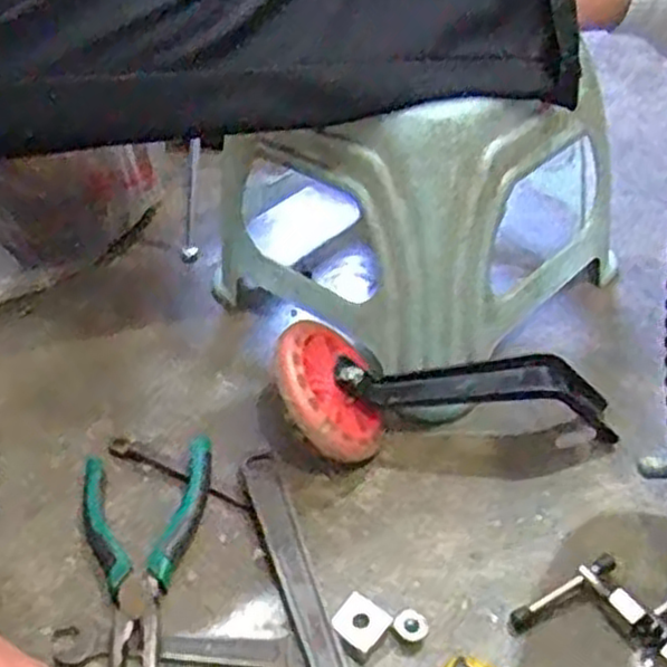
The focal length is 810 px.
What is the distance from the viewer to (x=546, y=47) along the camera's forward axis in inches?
21.14

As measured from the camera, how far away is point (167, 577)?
50.1 centimetres

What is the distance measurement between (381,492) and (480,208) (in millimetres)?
203

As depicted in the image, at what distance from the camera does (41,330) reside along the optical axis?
28.19 inches

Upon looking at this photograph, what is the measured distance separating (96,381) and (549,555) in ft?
1.222

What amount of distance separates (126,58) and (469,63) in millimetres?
225

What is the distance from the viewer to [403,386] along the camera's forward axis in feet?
1.900

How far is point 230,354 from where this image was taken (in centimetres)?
67.6

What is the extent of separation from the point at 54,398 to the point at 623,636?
439mm

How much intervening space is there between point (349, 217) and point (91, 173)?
353 millimetres

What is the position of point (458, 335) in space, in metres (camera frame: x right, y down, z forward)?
(0.089, 0.001, 0.582)

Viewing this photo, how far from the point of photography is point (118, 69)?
48.0 cm

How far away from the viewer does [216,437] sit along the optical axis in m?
0.581

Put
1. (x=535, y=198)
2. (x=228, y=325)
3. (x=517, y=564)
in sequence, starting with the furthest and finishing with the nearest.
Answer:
1. (x=535, y=198)
2. (x=228, y=325)
3. (x=517, y=564)

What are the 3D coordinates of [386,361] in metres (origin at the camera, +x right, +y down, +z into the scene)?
(0.038, 0.020, 0.594)

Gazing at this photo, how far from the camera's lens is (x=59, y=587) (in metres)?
0.509

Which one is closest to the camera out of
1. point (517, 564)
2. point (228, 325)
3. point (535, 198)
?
point (517, 564)

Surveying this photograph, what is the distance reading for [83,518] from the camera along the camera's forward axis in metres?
0.546

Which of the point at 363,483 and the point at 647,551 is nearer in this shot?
the point at 647,551

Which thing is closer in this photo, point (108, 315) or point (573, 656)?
point (573, 656)

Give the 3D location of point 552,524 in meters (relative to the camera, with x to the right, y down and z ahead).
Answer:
(0.142, 0.123, 0.541)

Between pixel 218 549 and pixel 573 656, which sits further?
pixel 218 549

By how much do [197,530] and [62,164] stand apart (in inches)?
13.59
